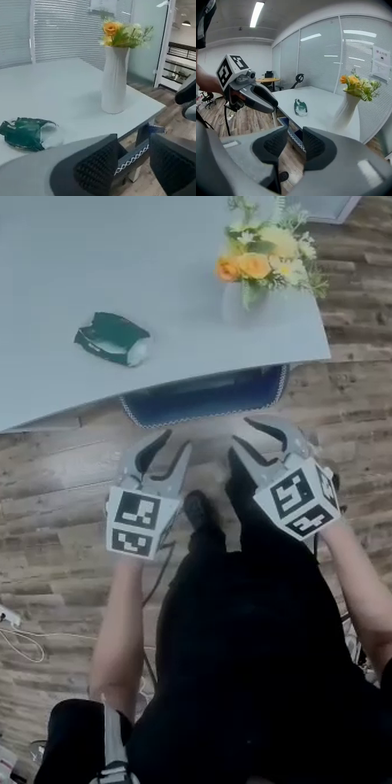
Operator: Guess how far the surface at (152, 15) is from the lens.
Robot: Roughly 56.1 inches.
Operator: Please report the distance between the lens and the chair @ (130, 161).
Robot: Roughly 8.5 inches.
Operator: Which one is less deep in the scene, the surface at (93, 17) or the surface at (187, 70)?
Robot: The surface at (93, 17).
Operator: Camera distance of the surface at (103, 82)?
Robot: Roughly 15.3 inches.
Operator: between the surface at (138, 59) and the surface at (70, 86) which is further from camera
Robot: The surface at (138, 59).
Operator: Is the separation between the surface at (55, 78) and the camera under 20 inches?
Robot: No.
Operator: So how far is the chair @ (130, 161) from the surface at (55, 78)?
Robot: Roughly 25.6 inches.
